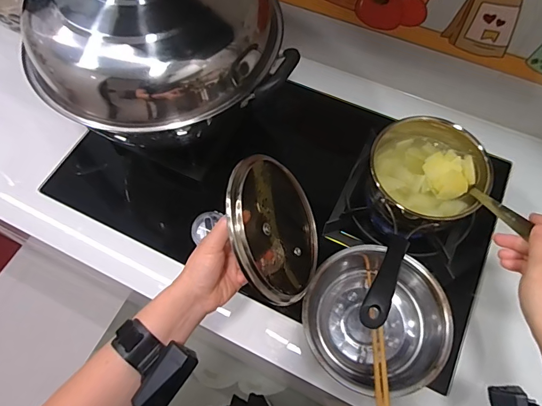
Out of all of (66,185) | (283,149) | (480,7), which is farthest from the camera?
(66,185)

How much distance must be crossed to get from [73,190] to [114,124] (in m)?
1.118

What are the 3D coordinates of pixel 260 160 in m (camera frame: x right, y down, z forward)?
(-0.012, -0.047, 0.445)

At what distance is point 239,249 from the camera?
39.8 centimetres

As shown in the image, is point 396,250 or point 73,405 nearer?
point 73,405

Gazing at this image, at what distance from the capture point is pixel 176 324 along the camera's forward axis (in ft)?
1.419

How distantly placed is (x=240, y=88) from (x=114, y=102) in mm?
185

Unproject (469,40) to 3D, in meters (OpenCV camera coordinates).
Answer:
(0.332, -0.272, 0.667)

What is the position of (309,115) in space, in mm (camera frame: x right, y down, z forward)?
(106, -242, 1105)

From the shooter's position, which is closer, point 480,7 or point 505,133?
point 480,7

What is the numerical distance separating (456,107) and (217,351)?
0.997 metres

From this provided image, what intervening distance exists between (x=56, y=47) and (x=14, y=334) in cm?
139.2

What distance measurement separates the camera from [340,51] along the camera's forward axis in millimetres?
779

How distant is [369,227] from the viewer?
690mm

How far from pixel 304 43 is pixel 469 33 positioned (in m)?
0.298

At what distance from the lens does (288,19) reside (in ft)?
2.561

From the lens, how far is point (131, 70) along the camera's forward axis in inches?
21.22

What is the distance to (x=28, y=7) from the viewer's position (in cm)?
53.9

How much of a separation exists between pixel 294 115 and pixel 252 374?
82.4 centimetres

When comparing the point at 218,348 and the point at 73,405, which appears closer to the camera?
the point at 73,405

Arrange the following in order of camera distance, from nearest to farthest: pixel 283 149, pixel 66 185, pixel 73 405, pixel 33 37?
pixel 73 405
pixel 33 37
pixel 283 149
pixel 66 185

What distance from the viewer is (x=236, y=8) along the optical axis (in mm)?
554

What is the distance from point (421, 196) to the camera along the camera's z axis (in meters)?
0.594
